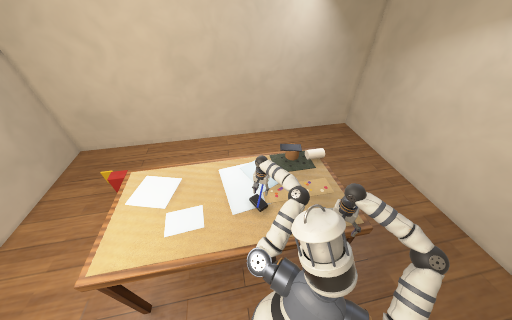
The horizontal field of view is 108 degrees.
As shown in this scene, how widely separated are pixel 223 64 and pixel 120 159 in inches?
78.26

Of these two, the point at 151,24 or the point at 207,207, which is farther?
the point at 151,24

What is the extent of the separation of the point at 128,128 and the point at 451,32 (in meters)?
3.92

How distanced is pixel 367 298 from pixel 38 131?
3.83 meters

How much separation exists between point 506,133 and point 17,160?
455.6cm

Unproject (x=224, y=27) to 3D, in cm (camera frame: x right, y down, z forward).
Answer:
(-37.0, -155.6, 218.5)

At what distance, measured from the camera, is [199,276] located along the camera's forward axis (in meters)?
1.55

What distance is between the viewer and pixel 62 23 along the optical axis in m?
1.91

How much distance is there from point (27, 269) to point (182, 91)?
2.32 m

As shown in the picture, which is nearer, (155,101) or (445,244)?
(445,244)

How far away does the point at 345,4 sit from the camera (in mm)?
2265

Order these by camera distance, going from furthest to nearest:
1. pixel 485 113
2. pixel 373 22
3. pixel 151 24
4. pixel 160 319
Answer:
pixel 373 22, pixel 151 24, pixel 485 113, pixel 160 319

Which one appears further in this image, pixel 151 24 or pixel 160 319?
pixel 151 24

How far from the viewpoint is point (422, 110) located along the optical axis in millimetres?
2084

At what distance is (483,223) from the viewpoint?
169.1cm

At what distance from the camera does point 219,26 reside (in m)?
2.17

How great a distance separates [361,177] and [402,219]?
2.03m

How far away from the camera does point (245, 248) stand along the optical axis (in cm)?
99.0

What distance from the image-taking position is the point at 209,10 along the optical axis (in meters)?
2.06

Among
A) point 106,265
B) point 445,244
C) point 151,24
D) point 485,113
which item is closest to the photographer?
point 106,265

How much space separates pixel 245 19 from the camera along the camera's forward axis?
2.17m

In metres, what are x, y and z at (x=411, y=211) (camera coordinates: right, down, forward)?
(1.689, 0.559, 2.021)

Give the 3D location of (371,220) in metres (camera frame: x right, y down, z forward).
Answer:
(1.204, 0.631, 1.941)
